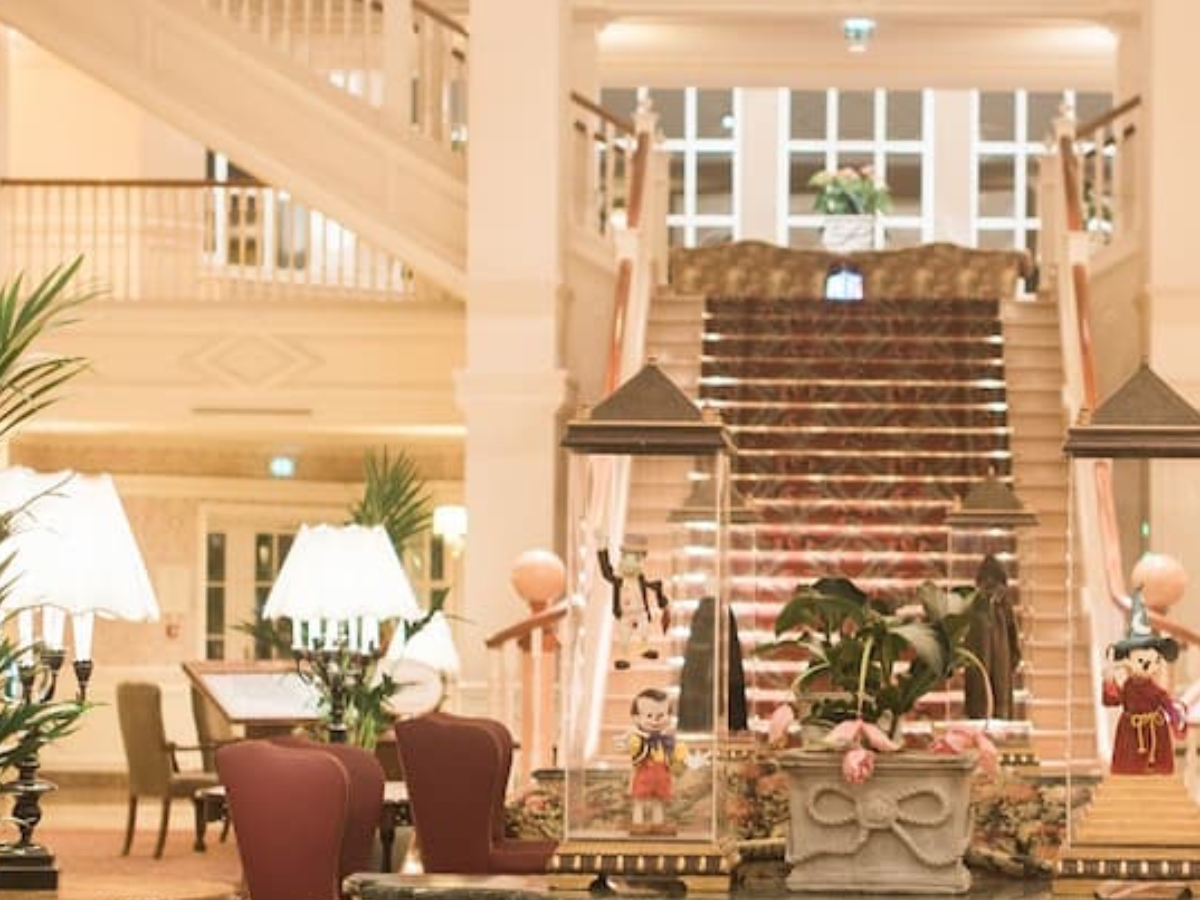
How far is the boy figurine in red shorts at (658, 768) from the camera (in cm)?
567.6
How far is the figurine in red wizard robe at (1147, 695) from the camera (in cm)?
560.5
